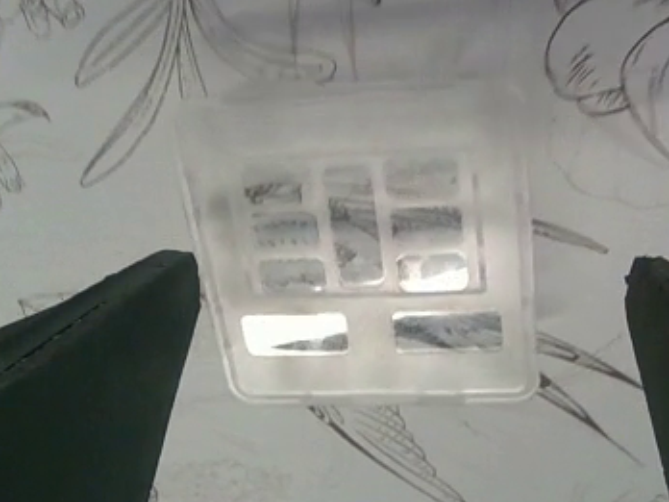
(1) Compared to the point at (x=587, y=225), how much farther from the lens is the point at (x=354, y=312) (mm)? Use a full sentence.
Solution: Measured from the camera, the point at (x=354, y=312) sits behind the point at (x=587, y=225) by 29 mm.
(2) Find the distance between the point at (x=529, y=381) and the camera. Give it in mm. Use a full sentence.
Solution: The image puts the point at (x=529, y=381) at a depth of 217 mm.
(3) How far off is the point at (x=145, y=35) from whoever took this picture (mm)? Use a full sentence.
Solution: The distance from the camera to the point at (x=145, y=35) comes out to 193 mm.
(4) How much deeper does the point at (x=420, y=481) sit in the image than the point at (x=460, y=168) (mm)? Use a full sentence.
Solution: Seen from the camera, the point at (x=420, y=481) lies further off than the point at (x=460, y=168) by about 53 mm.
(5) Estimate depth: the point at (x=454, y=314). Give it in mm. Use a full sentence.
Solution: The point at (x=454, y=314) lies at roughly 212 mm from the camera.
